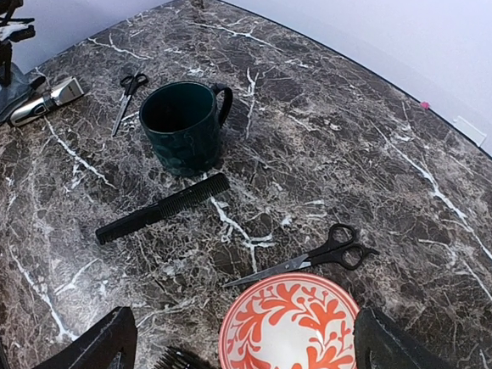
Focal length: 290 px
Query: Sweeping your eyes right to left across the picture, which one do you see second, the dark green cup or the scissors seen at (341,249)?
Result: the dark green cup
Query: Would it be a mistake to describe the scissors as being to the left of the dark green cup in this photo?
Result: yes
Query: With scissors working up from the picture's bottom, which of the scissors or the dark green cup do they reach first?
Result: the scissors
